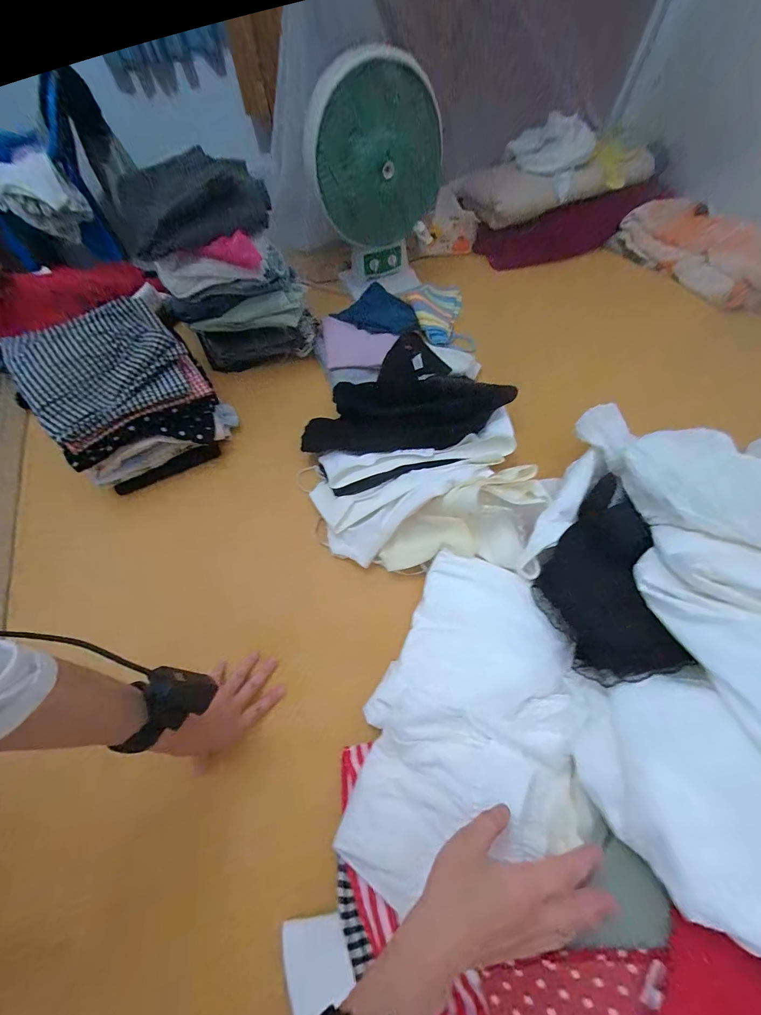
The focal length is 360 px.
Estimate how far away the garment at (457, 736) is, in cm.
43.8
